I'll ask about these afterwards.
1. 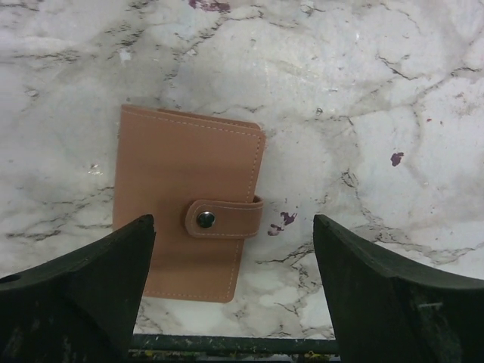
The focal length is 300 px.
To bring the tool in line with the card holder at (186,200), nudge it left.
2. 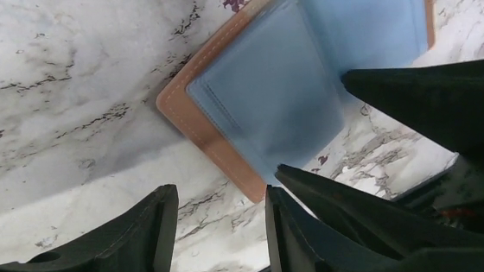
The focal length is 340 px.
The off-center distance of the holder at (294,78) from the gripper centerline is 3.6 centimeters right.
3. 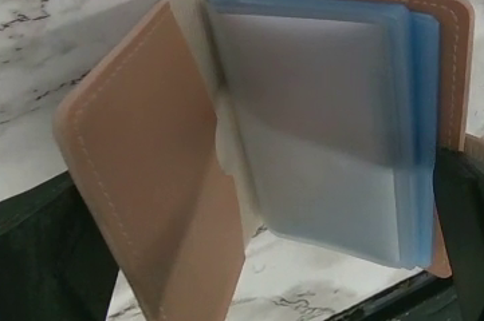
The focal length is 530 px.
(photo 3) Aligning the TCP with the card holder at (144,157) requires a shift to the left.
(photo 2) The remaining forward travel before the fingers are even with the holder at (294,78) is 5.9 centimeters.
